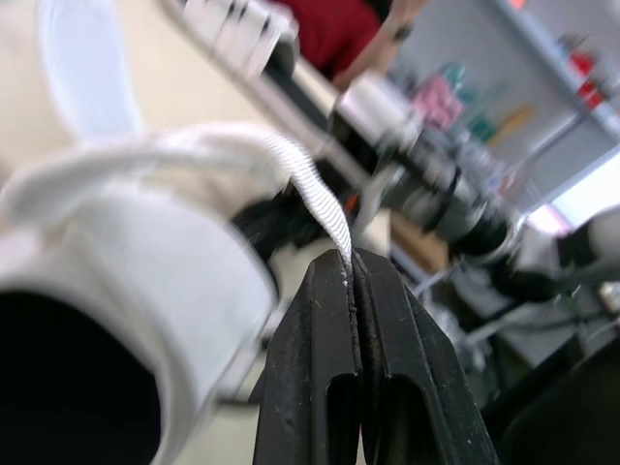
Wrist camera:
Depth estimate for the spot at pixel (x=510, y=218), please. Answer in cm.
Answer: 33.8 cm
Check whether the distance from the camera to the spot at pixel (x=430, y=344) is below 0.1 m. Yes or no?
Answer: Yes
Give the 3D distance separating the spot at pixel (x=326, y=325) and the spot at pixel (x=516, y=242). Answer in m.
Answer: 0.330 m
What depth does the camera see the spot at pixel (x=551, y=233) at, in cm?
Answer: 34.6 cm
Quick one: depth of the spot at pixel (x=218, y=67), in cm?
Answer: 40.7 cm
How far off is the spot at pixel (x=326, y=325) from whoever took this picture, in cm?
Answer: 6.3 cm
